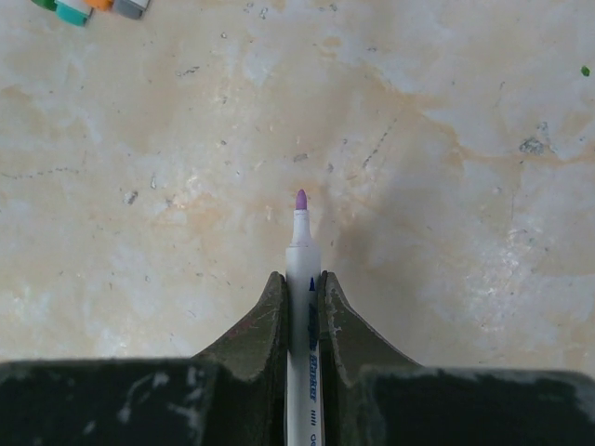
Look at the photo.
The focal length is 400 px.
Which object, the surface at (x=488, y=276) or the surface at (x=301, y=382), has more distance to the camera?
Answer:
surface at (x=488, y=276)
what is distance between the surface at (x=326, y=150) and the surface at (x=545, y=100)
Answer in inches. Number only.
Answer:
3.1
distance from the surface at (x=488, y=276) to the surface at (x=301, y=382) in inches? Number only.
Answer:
3.1
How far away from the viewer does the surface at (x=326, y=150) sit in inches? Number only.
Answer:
6.3
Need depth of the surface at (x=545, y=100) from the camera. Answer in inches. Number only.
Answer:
5.3
